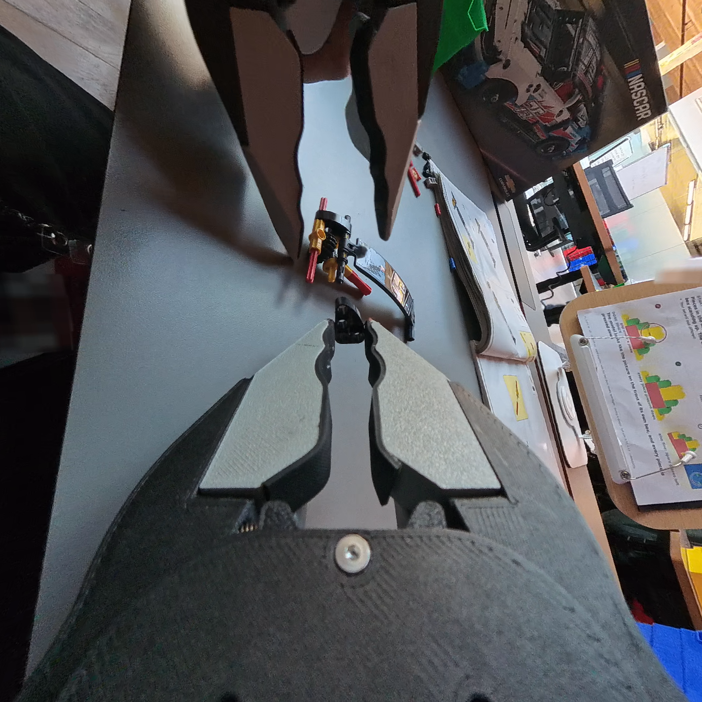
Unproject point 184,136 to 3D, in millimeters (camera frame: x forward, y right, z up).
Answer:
(154, -87, 113)

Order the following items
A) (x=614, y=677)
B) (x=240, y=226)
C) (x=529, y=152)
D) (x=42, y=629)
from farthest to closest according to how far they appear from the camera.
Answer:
(x=529, y=152), (x=240, y=226), (x=42, y=629), (x=614, y=677)

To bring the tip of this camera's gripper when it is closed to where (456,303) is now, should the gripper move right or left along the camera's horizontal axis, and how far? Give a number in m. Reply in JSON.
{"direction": "right", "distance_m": 0.122}

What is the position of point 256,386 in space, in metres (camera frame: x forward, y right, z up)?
(0.092, -0.029, -0.011)

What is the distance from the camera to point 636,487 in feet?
1.32

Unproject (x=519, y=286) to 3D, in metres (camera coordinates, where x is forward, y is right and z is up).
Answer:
(0.573, 0.328, 0.125)

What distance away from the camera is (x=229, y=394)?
3.51 inches

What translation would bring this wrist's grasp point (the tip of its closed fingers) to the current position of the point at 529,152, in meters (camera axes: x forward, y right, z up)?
(0.448, 0.364, 0.390)

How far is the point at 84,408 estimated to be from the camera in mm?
101

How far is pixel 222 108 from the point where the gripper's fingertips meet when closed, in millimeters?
154

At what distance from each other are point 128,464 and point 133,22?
21.6 cm

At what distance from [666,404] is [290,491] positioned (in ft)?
1.89

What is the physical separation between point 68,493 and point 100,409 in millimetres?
27

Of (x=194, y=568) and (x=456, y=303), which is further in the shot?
(x=456, y=303)

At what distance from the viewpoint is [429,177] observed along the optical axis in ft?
1.24

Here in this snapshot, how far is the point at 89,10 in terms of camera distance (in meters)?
0.85

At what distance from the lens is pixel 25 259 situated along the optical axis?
12.0 cm

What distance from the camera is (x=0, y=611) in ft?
0.27

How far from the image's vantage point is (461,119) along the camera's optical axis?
585 millimetres

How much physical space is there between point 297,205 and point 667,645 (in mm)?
623

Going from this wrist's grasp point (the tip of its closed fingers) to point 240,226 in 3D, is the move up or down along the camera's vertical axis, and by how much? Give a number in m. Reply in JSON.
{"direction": "up", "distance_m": 0.056}

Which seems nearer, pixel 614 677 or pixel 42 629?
pixel 614 677

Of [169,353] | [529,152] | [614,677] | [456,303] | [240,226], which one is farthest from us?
[529,152]

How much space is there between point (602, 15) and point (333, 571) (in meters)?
0.79

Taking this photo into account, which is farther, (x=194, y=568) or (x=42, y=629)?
(x=42, y=629)

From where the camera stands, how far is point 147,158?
138 mm

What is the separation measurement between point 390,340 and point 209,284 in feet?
0.31
